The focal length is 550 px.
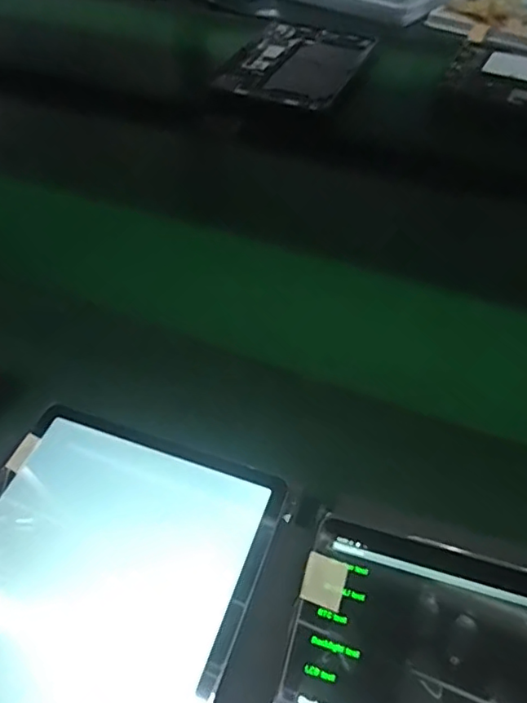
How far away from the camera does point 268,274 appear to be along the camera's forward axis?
0.506 m

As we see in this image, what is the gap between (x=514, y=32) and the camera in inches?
31.41

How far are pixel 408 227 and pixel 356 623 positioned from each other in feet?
1.325

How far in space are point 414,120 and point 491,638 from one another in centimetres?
61.1

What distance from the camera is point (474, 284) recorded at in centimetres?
53.0

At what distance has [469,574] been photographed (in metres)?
0.294

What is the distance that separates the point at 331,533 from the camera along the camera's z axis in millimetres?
309

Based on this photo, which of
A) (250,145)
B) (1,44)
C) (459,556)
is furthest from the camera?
(1,44)

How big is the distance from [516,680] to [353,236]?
0.405m

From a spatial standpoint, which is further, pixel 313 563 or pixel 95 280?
pixel 95 280

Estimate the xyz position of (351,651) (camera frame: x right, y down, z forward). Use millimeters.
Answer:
(43, 148, 273)

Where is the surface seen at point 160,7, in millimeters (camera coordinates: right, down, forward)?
(-171, -571, 916)

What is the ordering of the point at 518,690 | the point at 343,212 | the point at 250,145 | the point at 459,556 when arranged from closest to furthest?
the point at 518,690, the point at 459,556, the point at 343,212, the point at 250,145

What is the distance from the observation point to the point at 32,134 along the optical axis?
3.557 feet

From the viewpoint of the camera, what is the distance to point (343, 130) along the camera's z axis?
0.647 metres

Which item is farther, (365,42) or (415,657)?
(365,42)

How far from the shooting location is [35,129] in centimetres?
107.5

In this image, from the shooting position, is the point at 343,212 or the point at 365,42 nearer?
the point at 343,212

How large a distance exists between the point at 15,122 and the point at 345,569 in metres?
1.075

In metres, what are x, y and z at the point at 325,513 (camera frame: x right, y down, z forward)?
(0.035, 0.092, 0.313)

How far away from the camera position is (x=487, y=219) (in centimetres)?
55.7

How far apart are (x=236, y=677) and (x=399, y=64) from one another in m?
0.774
